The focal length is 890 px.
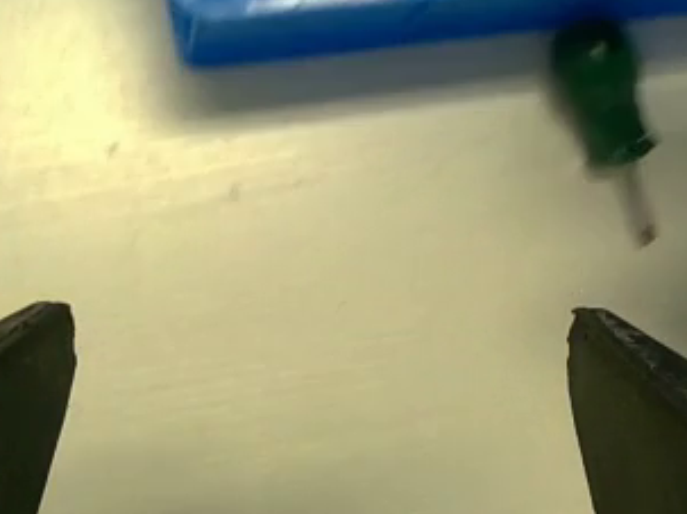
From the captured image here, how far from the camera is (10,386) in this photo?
0.411ft

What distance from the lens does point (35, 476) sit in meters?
0.135

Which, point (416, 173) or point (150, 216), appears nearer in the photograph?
point (150, 216)

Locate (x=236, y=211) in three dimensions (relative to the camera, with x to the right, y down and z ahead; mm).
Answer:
(-42, -18, 350)

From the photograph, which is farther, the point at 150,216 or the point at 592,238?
the point at 592,238

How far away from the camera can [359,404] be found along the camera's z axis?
1.176 ft

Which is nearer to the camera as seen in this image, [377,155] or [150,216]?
[150,216]

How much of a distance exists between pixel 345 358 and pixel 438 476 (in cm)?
6.2

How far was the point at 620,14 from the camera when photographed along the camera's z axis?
0.368 metres

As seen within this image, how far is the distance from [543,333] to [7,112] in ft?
0.761

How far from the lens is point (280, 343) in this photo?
352 millimetres

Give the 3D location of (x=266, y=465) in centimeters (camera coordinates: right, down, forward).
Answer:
(-3.0, 8.1, 34.9)

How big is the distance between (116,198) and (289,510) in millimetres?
138

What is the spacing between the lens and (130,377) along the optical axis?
33.8 centimetres

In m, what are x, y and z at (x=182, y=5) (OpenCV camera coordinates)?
(-0.048, -0.076, 0.266)

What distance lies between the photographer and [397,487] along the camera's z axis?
0.360 meters

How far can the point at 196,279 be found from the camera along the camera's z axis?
345mm

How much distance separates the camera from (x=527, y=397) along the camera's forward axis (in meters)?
0.375

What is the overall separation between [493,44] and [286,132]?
9.8 cm

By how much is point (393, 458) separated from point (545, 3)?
0.185 m

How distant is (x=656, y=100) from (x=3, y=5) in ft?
0.909
